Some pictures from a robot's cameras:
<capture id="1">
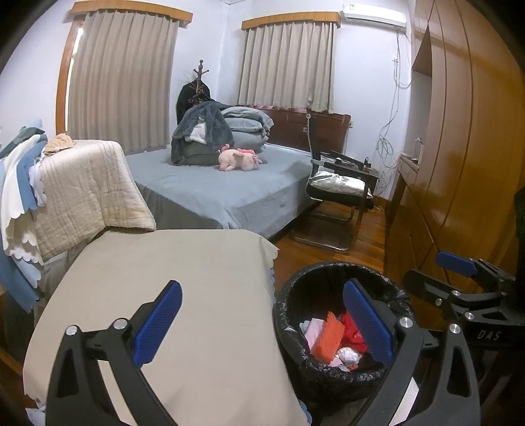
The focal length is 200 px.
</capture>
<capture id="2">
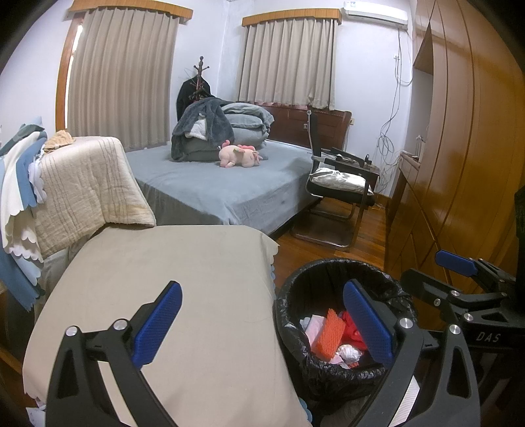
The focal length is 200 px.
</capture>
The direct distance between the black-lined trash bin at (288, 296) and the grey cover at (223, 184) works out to 0.78m.
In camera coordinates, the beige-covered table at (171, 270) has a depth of 0.44m.
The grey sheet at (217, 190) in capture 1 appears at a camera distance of 1.01m.
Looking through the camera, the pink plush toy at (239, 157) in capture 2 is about 1.37m away.
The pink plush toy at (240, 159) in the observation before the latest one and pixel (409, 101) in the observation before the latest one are 2.19m apart.
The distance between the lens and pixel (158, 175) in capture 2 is 1.14m.
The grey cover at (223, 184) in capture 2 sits 1.04m from the camera.
